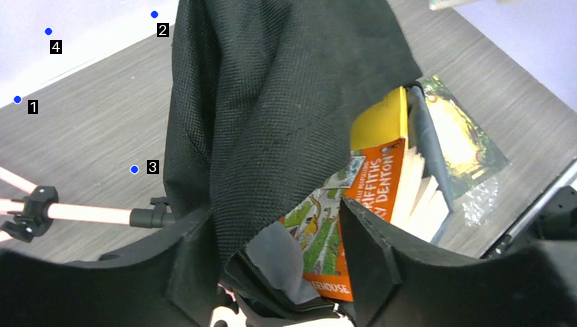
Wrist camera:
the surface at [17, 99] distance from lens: 0.521 metres
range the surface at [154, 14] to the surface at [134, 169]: 0.322 metres
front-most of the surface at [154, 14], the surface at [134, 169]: the surface at [134, 169]
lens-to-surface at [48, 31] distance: 0.488 metres
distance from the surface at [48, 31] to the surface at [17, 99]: 0.138 metres
